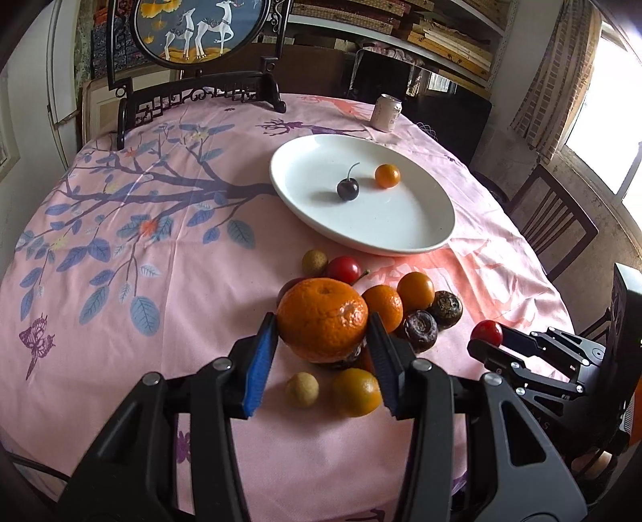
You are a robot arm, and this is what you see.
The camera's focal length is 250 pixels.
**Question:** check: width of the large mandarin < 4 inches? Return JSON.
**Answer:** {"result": true}

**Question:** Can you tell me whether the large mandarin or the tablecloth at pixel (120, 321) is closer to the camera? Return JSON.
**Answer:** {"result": "large mandarin"}

